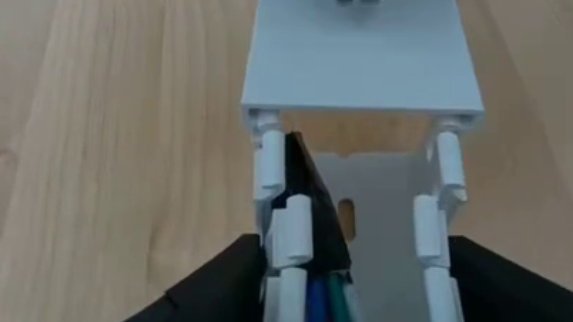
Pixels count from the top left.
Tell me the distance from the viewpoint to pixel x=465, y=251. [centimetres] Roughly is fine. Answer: 9 cm
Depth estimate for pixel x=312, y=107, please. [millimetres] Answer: 101 mm
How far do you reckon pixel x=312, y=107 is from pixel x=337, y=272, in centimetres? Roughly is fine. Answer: 4 cm
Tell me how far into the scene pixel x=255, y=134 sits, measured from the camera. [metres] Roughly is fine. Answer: 0.10 m
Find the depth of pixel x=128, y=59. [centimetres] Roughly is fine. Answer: 17 cm
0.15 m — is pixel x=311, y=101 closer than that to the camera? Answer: yes
